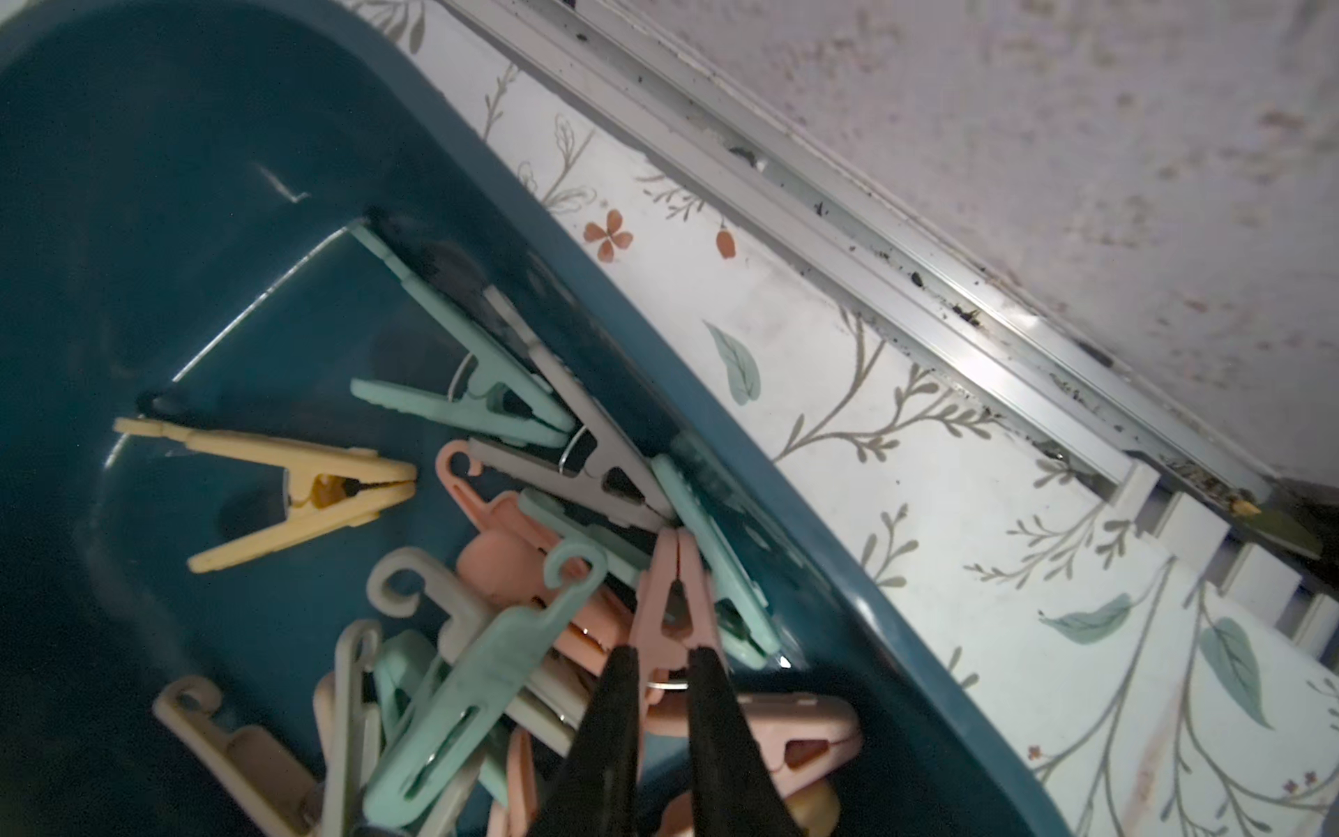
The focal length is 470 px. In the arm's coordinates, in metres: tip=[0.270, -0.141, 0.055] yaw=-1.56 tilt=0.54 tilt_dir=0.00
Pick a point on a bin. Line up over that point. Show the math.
Bin: pixel (217, 146)
Where the gripper would land: (666, 650)
Offset right in the picture: about -0.100 m
Offset up in the picture: about 0.103 m
Picture right, in the arm's axes = (cos(yaw), sin(yaw)) = (cos(-1.56), sin(-1.56)) = (0.011, -1.000)
Picture up, in the arm's axes = (-sin(yaw), cos(yaw)) = (1.000, 0.011)
Move = offset right * picture right + offset up * picture up = -0.100 * (0.011, -1.000) + 0.103 * (1.000, 0.011) = (0.102, 0.101) m
New position = tip + move = (0.270, -0.141) + (0.102, 0.101) = (0.372, -0.040) m
Distance to move = sqrt(0.102^2 + 0.101^2) = 0.144 m
Already lined up (within 0.02 m)? 0.144 >= 0.02, so no
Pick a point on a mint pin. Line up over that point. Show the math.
Mint pin: pixel (717, 581)
Where the gripper would land: (666, 650)
Offset right in the picture: about 0.013 m
Offset up in the picture: about 0.011 m
Picture right, in the arm's axes = (cos(yaw), sin(yaw)) = (cos(-1.56), sin(-1.56)) = (0.011, -1.000)
Picture up, in the arm's axes = (-sin(yaw), cos(yaw)) = (1.000, 0.011)
Move = offset right * picture right + offset up * picture up = 0.013 * (0.011, -1.000) + 0.011 * (1.000, 0.011) = (0.011, -0.013) m
New position = tip + move = (0.270, -0.141) + (0.011, -0.013) = (0.281, -0.154) m
Distance to move = sqrt(0.011^2 + (-0.013)^2) = 0.017 m
Already lined up (within 0.02 m)? 0.017 < 0.02, so yes
